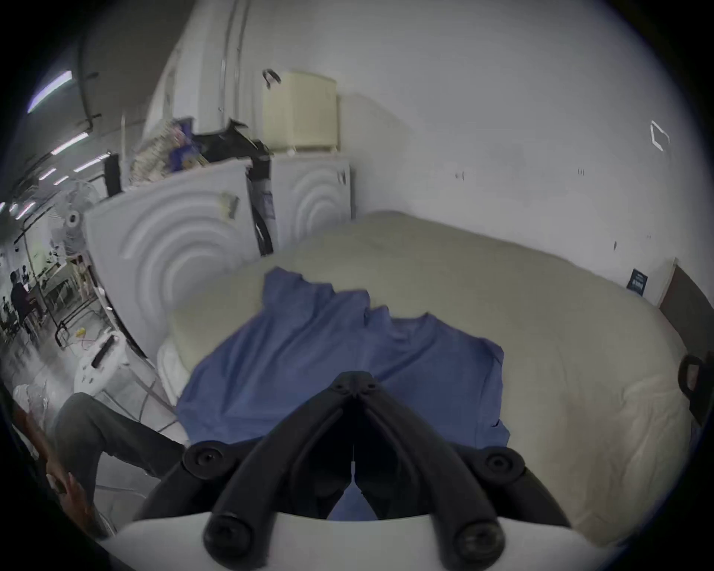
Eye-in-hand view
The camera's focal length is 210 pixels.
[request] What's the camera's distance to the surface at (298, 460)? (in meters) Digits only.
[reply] 0.048
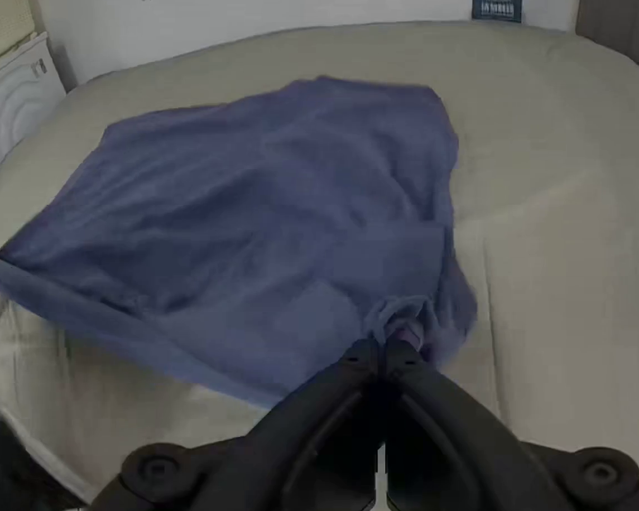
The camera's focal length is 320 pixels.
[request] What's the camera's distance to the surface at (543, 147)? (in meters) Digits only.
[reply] 0.294
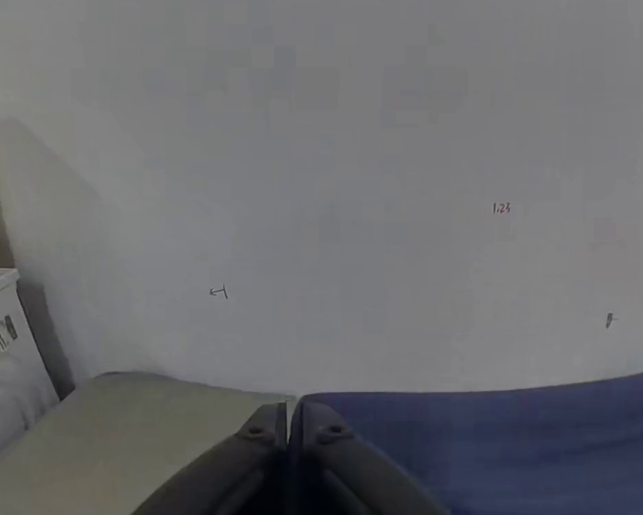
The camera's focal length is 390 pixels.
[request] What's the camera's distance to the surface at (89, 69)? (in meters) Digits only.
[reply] 0.754
